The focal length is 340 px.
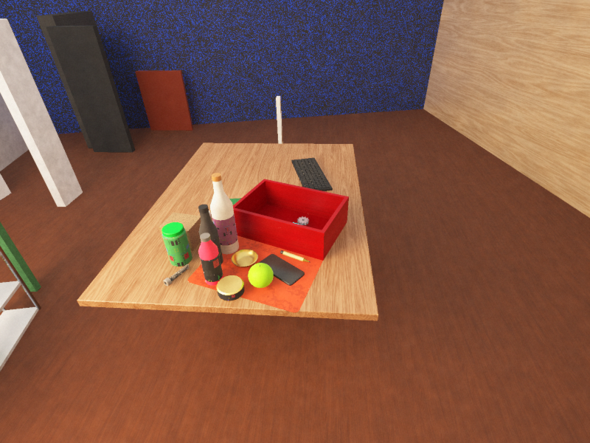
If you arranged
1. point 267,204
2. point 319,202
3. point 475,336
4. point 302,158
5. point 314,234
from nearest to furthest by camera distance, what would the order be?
1. point 314,234
2. point 319,202
3. point 267,204
4. point 475,336
5. point 302,158

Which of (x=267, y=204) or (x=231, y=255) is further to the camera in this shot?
(x=267, y=204)

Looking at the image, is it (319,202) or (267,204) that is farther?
(267,204)

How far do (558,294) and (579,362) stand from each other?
0.432 metres

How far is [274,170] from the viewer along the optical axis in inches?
70.77

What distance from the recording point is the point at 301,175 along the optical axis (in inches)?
67.06

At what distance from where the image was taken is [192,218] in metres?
1.275

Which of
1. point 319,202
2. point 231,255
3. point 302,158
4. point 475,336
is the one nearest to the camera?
point 231,255

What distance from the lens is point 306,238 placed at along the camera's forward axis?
1.172m

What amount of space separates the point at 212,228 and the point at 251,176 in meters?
0.685

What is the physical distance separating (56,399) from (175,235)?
0.982 m

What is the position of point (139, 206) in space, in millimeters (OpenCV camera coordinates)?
(-1238, -120, 2693)

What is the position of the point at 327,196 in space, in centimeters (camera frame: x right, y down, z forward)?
(13.0, -9.8, 134.5)

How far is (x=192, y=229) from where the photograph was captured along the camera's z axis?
1231 mm

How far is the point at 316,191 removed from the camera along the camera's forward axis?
1357mm

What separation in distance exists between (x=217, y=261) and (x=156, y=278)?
241mm

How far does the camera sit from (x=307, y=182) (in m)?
1.638

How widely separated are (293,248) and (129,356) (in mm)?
999

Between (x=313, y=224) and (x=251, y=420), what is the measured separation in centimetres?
81.2

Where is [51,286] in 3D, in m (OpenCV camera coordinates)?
(-1.420, 0.380, 1.977)

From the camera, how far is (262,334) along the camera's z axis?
1666 millimetres

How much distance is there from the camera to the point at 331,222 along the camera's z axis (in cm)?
117.8
